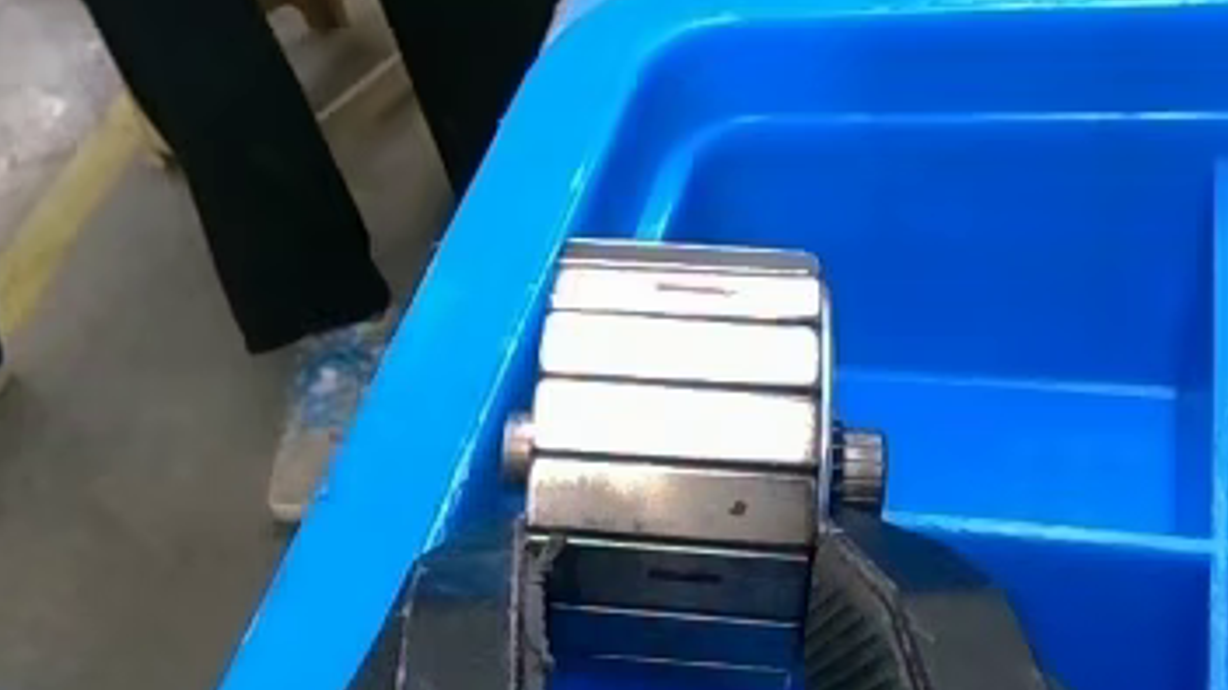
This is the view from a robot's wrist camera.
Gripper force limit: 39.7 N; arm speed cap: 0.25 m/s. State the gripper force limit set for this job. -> 39.7 N
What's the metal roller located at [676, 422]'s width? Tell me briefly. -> Approximately 0.028m.
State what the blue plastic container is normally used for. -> Holding and sorting items
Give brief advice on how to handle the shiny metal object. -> Grip it firmly by its sides
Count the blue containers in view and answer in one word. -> One
